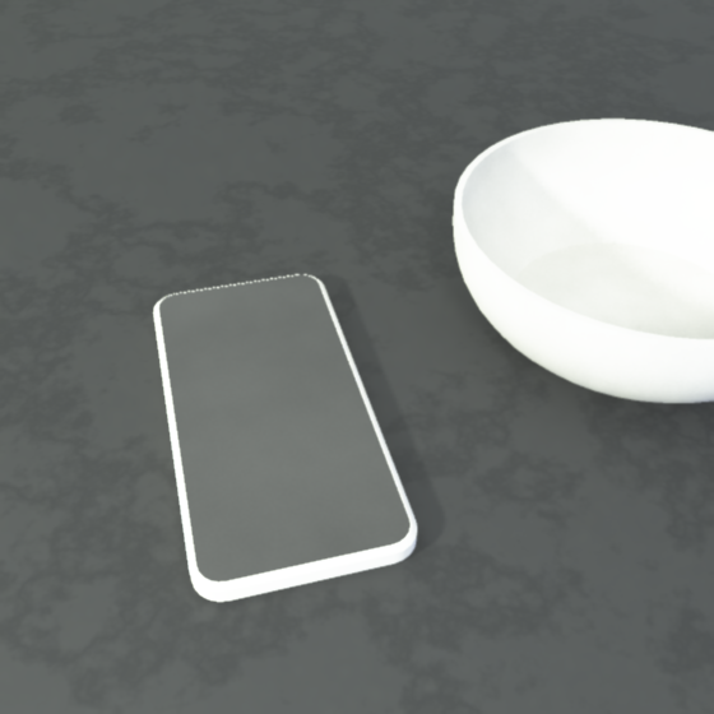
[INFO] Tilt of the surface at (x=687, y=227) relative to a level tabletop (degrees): 49
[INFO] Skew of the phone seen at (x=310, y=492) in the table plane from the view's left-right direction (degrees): 75
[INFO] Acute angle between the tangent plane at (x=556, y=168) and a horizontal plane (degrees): 73
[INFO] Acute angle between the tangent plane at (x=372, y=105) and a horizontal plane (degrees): 0
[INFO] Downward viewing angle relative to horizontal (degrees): 42
